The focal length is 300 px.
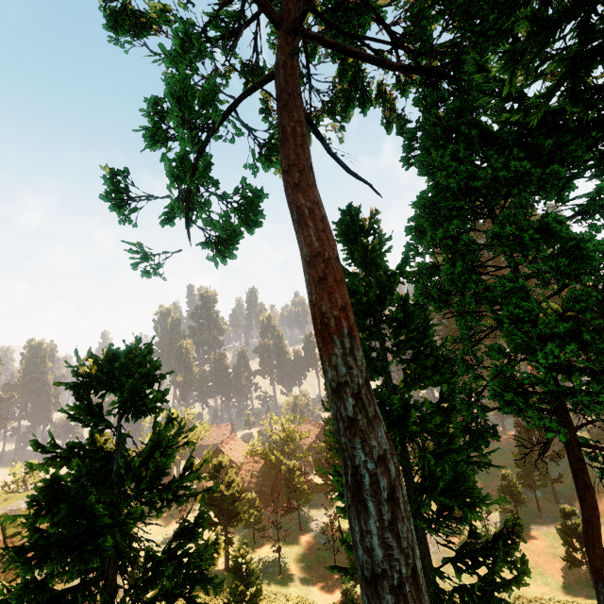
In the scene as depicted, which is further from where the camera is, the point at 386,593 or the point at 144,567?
the point at 144,567

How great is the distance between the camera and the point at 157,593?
43.2 ft

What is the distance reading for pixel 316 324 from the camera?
8070 millimetres

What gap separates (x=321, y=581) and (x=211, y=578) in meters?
25.2

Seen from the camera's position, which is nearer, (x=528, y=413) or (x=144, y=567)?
(x=528, y=413)

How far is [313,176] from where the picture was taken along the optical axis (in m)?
10.1

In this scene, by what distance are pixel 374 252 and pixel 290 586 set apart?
34.9 metres

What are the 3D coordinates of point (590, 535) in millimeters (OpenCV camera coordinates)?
(11434, 9263, 11977)

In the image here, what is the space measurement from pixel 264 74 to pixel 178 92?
1485 cm

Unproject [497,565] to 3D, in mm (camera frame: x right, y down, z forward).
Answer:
(7138, 9615, 11008)

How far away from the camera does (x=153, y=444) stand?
11.6 metres

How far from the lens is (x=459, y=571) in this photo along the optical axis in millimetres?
11805

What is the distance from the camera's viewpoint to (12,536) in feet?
69.5

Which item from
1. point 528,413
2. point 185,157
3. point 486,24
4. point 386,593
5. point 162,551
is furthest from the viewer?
point 486,24

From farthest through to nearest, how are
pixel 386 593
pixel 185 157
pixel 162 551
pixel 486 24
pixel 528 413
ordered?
pixel 486 24
pixel 162 551
pixel 185 157
pixel 528 413
pixel 386 593

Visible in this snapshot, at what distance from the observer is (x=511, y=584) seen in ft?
32.1

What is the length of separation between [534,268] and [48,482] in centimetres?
1819

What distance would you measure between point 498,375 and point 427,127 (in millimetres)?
11287

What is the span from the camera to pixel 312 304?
8258 millimetres

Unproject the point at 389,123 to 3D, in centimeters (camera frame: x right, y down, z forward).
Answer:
(594, -1217, 2055)

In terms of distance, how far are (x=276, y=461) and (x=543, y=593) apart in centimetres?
3238

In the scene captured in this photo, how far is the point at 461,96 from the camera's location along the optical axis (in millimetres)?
14141

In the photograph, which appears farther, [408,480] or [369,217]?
[369,217]
